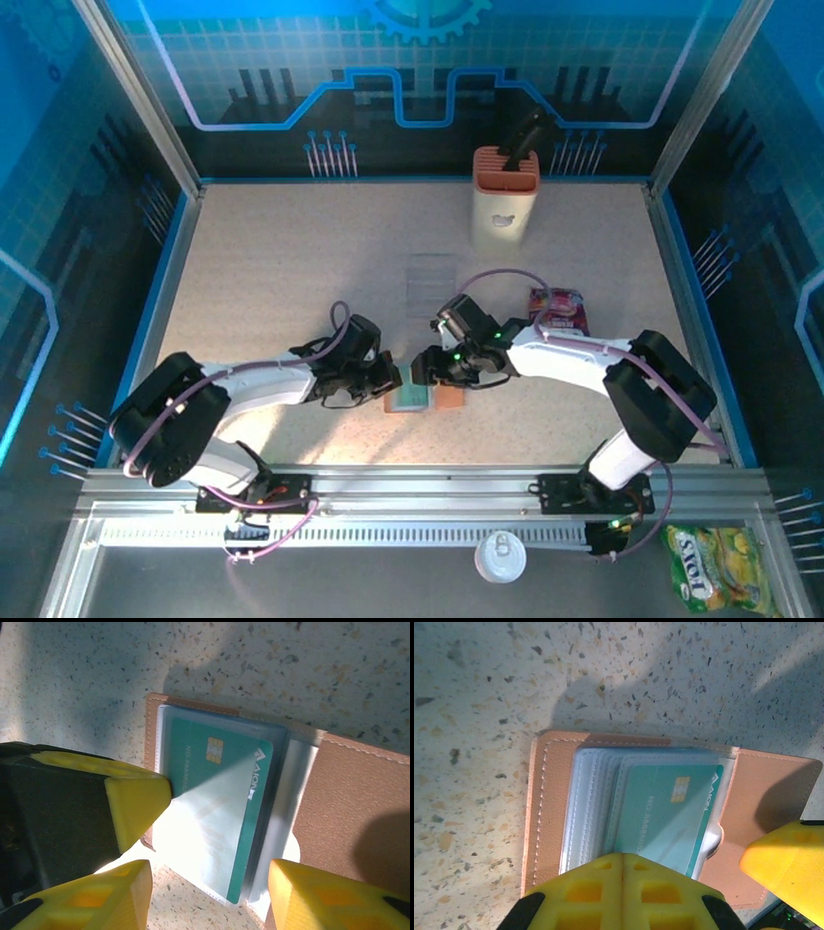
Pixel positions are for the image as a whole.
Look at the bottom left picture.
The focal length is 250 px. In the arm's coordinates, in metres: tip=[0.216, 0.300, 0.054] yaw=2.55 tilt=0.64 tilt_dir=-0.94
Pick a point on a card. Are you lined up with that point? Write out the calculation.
Card: at (218, 789)
Where the gripper would land, going straight down: (244, 841)
Gap right in the picture ≈ -0.014 m
Gap up in the picture ≈ 0.022 m
Picture right, in the arm's axes = (cos(yaw), sin(yaw)) = (cos(2.55), sin(2.55)) = (-0.830, 0.558)
Picture up, in the arm's axes = (-sin(yaw), cos(yaw)) = (-0.558, -0.830)
Move = gap right × picture right + gap up × picture up = -0.014 × (-0.830, 0.558) + 0.022 × (-0.558, -0.830) = (-0.001, -0.026) m
New position = tip + move = (0.216, 0.300) + (-0.001, -0.026) = (0.215, 0.274) m
Distance to move = √((-0.001)² + (-0.026)²) = 0.026 m
Lined up (within 0.02 m)? 0.026 ≥ 0.02, so no
